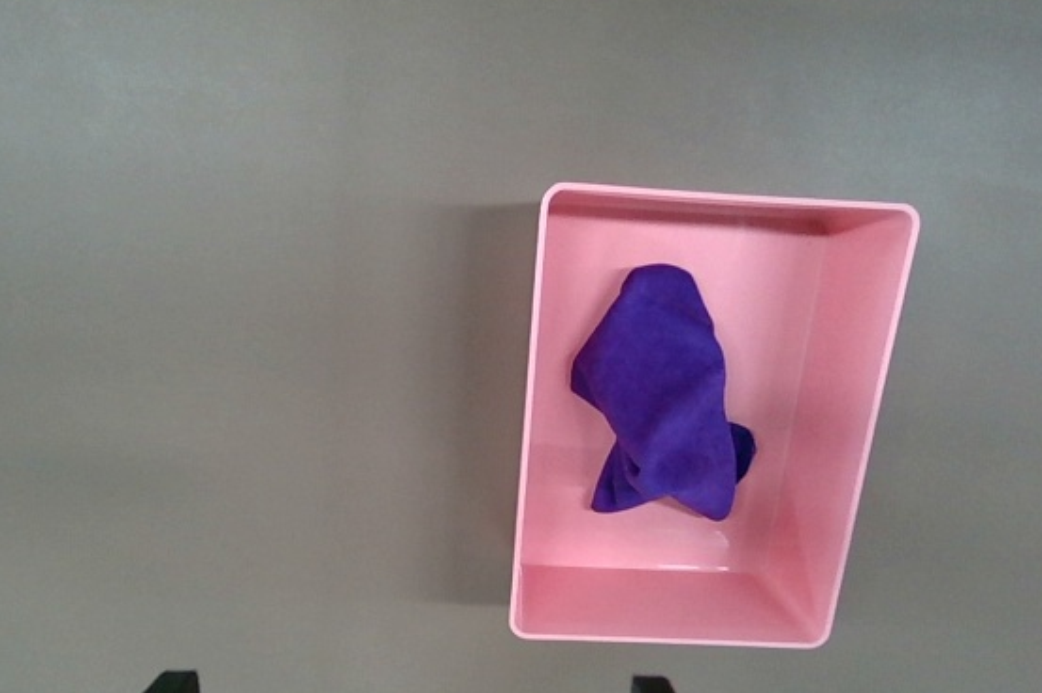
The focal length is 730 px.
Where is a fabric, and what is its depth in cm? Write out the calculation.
Position in the image: (649, 368)
Endpoints: (638, 269), (678, 501)
Span in the image = √((678 - 638)² + (501 - 269)²) = 235 px
Physical span ≈ 17.5 cm
Depth = focal length × physical span / span in the image = 730 × 17.5 / 235 = 54.4 cm
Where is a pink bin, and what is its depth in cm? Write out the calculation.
Position in the image: (799, 277)
Endpoints: (527, 407), (871, 433)
Span in the image = √((871 - 527)² + (433 - 407)²) = 345 px
Physical span ≈ 24.8 cm
Depth = focal length × physical span / span in the image = 730 × 24.8 / 345 = 52.5 cm
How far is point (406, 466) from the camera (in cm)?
59.9
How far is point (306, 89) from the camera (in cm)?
51.6
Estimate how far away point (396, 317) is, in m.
0.564
